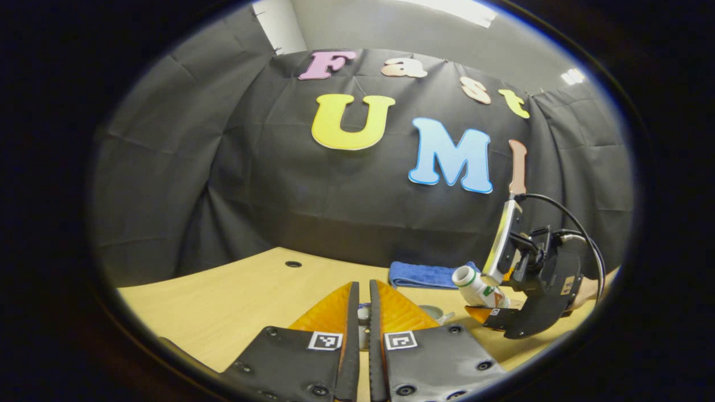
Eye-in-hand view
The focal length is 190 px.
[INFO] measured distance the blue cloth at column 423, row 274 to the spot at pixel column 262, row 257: 58 cm
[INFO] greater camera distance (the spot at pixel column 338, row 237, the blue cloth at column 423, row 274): The spot at pixel column 338, row 237
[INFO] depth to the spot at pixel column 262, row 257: 57 cm
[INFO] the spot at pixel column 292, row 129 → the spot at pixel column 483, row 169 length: 87 cm
